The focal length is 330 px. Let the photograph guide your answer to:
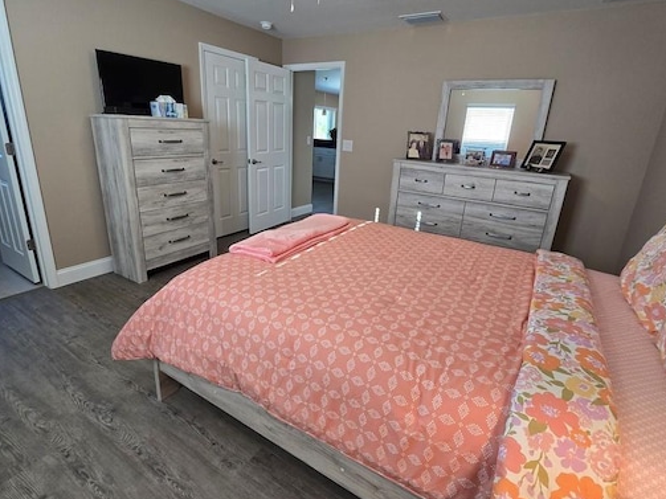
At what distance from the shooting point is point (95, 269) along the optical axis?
284 cm

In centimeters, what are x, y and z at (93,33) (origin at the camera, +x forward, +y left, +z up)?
(244, 187, 169)

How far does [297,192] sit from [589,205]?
343 cm

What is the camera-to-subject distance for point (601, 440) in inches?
30.4

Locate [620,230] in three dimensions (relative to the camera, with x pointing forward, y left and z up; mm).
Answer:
(2938, -2497, 176)

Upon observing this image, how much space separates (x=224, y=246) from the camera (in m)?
3.67

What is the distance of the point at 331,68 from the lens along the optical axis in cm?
385

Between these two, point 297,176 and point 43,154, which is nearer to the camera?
point 43,154

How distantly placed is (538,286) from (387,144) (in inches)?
104

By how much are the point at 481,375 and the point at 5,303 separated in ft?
10.2

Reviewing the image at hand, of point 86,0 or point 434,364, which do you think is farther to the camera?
point 86,0

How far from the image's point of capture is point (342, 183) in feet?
13.5

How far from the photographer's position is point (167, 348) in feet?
4.70

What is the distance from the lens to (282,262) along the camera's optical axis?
1644 mm

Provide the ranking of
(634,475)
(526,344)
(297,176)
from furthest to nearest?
(297,176), (526,344), (634,475)

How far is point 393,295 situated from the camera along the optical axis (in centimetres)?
138

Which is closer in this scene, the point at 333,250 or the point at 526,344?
the point at 526,344

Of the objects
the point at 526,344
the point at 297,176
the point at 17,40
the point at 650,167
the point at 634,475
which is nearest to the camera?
the point at 634,475

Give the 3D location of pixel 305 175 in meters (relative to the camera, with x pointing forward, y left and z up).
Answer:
(4.90, 0.43, 1.13)

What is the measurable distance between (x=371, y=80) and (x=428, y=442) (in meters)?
3.62

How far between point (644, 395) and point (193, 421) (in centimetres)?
168

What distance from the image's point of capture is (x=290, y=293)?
1338 millimetres

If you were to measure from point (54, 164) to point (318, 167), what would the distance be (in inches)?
240
